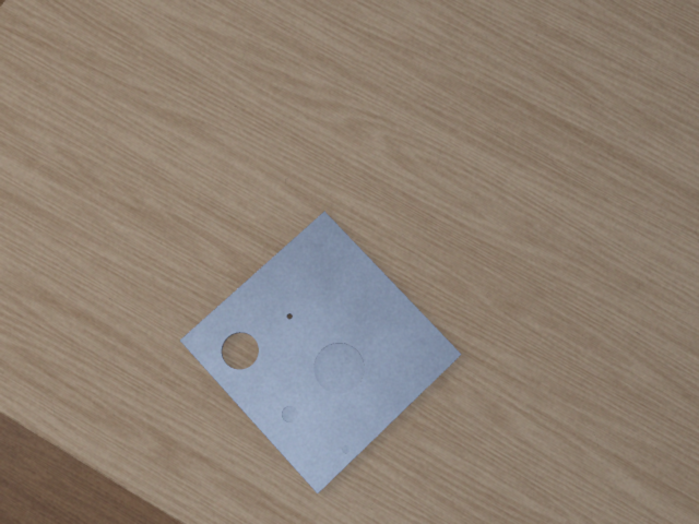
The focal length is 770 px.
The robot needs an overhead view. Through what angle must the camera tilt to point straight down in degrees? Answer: 11
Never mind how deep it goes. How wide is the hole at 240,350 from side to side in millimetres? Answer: 39
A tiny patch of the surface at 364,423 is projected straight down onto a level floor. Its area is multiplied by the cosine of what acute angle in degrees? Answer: 0
